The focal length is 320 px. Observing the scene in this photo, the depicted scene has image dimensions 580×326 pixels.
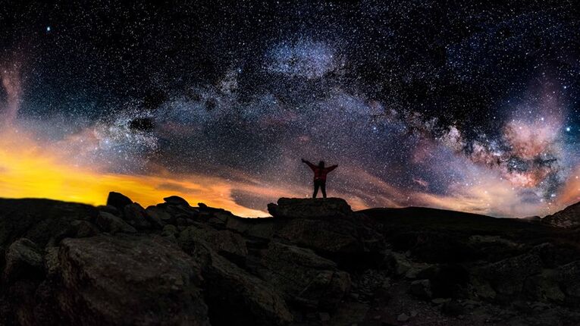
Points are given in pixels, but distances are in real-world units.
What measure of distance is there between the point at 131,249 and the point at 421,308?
11034 millimetres

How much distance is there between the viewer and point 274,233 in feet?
63.8

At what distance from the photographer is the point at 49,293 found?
920cm

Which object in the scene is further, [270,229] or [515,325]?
[270,229]

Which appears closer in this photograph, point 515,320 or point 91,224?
point 515,320

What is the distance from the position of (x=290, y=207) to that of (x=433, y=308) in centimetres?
1048

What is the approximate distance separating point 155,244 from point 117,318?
126 inches

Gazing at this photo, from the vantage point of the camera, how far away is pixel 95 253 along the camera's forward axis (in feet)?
29.3

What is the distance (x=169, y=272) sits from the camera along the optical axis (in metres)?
8.97

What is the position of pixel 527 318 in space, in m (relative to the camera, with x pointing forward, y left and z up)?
(11.46, -8.38, -5.47)

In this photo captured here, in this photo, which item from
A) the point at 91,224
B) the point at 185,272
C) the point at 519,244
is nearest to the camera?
the point at 185,272

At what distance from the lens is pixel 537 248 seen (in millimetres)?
15414

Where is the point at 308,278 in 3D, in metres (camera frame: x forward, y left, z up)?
(14.02, -0.79, -4.99)

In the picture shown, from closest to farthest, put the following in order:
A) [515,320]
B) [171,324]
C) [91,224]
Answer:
[171,324] < [515,320] < [91,224]

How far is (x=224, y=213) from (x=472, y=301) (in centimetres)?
1615

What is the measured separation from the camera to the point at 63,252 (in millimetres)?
9289

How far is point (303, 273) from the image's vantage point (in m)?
14.3

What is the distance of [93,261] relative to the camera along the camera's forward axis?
28.2 ft

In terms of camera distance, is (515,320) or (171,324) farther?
(515,320)

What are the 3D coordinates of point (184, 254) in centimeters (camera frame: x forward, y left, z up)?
(1061, 344, -298)

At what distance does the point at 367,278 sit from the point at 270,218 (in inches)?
305

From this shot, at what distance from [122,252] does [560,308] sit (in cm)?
1509

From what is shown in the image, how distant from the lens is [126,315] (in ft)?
25.2
